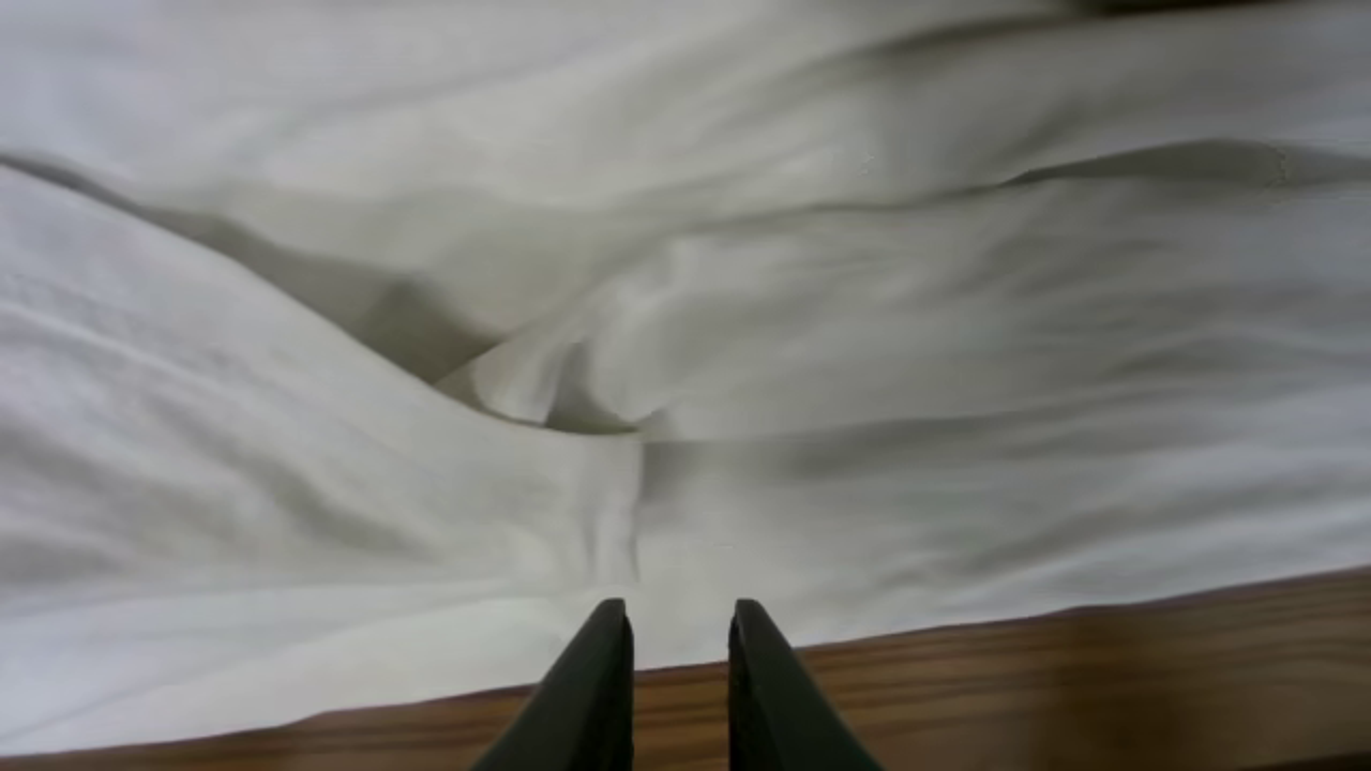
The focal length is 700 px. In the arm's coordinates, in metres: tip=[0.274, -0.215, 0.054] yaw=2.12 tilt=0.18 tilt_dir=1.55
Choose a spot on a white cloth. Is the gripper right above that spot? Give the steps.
White cloth: pixel (1040, 279)
Spot straight below the gripper: (644, 415)
Error right in the image ≈ 0.077 m
Error up in the image ≈ 0.027 m
Image right, in the arm's axes = (cos(yaw), sin(yaw)) = (cos(2.12), sin(2.12)) = (-0.522, 0.853)
Image up, in the arm's axes = (-sin(yaw), cos(yaw)) = (-0.853, -0.522)
Move = error right × image right + error up × image up = 0.077 × (-0.522, 0.853) + 0.027 × (-0.853, -0.522) = (-0.063, 0.052) m
Goal = tip + move = (0.274, -0.215) + (-0.063, 0.052) = (0.211, -0.163) m
Distance to move = √((-0.063)² + 0.052²) = 0.082 m
Lined up (within 0.02 m)? 0.082 ≥ 0.02, so no
